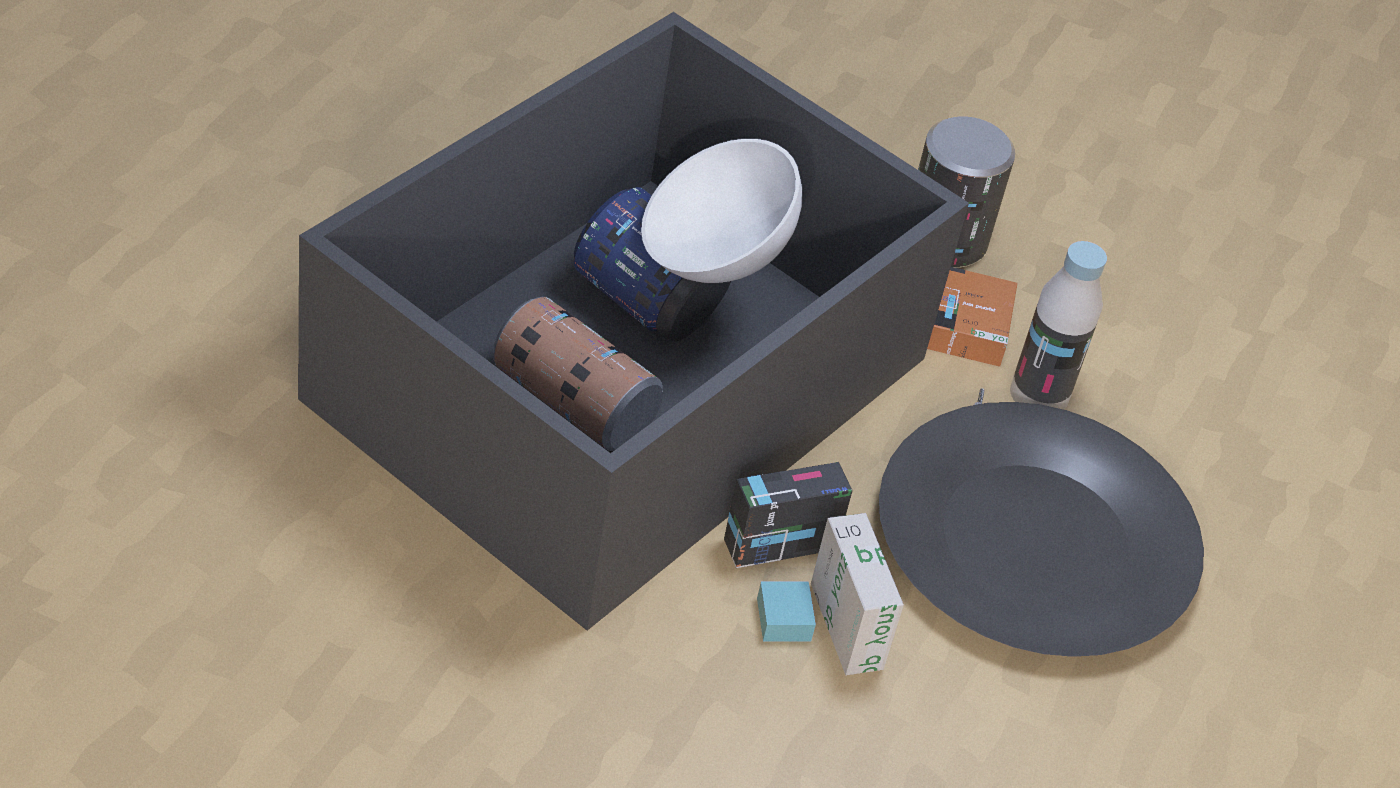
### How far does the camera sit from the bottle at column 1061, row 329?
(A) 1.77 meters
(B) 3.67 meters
A

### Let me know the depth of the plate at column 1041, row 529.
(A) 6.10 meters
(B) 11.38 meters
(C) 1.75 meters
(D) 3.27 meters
C

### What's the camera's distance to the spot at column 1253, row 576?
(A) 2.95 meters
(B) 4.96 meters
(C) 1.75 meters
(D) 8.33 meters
C

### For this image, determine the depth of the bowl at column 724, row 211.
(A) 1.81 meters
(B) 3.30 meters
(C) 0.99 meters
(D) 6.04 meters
A

